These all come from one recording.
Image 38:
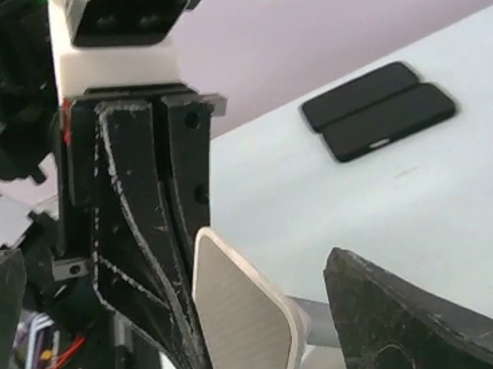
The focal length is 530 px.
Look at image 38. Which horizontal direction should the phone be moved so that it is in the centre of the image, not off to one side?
left
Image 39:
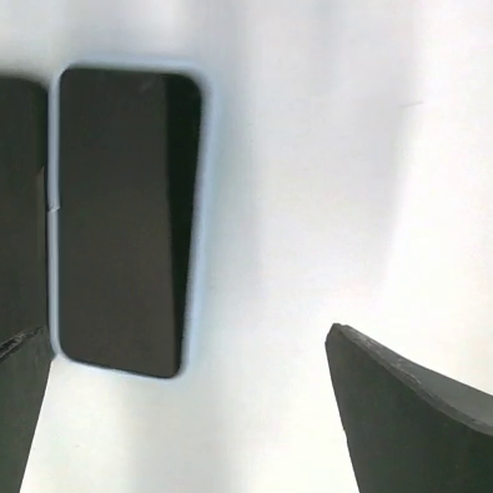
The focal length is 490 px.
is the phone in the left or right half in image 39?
left
